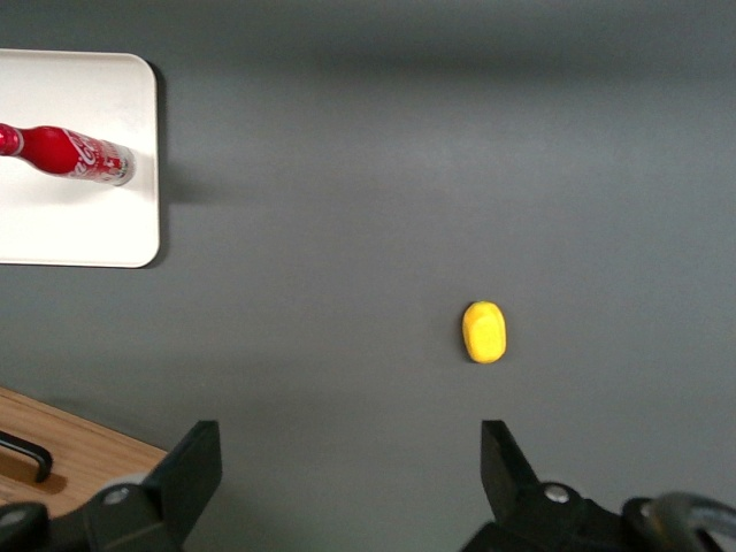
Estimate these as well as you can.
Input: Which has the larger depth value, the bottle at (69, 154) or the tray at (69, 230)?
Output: tray
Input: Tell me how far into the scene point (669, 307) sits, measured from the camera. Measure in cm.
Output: 58.7
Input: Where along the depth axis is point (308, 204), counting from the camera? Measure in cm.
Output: 57.1
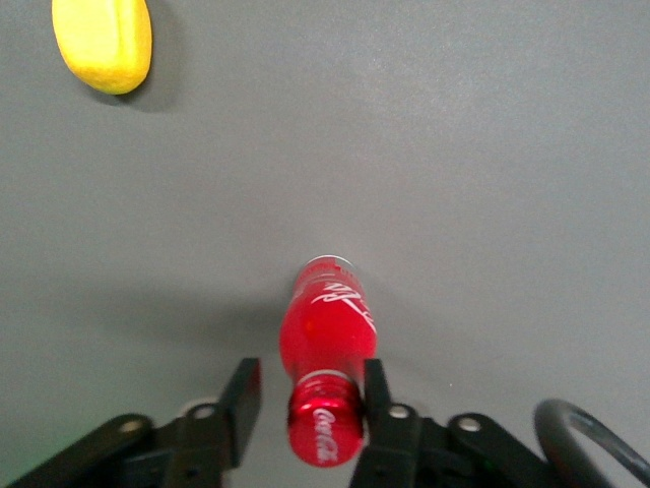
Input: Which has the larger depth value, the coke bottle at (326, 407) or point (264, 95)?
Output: point (264, 95)
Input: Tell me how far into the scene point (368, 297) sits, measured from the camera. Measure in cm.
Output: 31.2
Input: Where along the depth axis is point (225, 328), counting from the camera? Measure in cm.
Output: 31.4
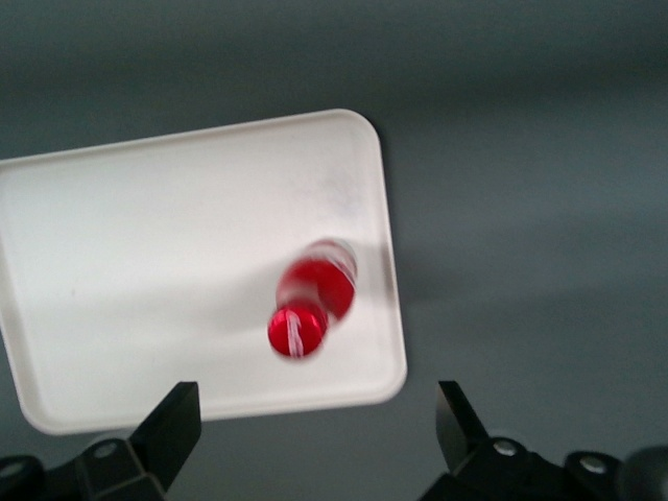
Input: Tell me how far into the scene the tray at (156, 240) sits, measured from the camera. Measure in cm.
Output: 36.9
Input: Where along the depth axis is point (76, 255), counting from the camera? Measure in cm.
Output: 37.4
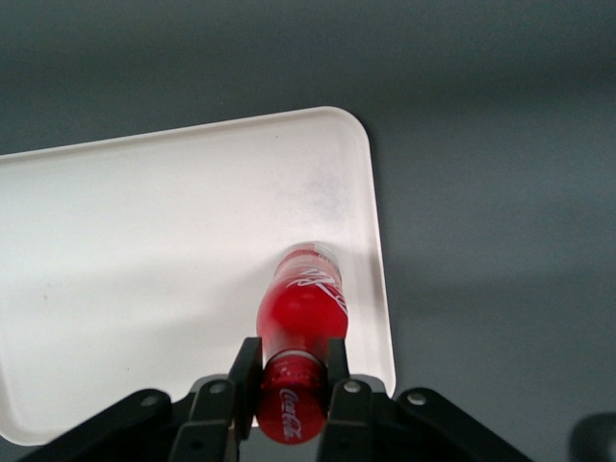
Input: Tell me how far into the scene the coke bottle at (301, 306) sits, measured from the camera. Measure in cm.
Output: 18.2
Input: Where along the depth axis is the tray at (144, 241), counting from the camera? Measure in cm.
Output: 32.2
